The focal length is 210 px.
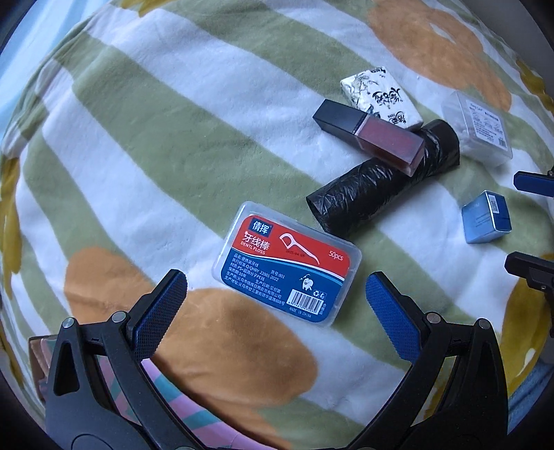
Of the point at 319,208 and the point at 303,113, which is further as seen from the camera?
the point at 303,113

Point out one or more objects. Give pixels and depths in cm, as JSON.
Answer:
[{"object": "floss box", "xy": [287, 263], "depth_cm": 11.1}, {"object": "black bag roll", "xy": [381, 187], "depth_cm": 12.3}]

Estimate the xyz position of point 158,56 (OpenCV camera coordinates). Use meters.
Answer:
(-0.116, -0.152, 0.141)

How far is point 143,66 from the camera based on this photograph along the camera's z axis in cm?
14.0

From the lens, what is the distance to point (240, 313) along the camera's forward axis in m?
0.13

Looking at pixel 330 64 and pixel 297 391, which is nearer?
pixel 297 391

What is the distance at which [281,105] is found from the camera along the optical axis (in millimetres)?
151

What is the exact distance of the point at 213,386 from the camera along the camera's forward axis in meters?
0.12

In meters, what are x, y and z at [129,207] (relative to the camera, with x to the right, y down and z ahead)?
(-0.120, -0.004, 0.143)

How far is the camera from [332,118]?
0.14 metres

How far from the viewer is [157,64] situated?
14.3 cm

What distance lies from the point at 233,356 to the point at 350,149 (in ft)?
0.57

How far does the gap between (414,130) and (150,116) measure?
216 mm

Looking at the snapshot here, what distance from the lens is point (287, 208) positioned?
0.465ft

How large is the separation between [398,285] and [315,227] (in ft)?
0.24

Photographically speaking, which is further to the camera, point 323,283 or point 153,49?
point 153,49

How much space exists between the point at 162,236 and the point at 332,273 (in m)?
0.12

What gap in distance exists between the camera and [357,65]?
15.4cm
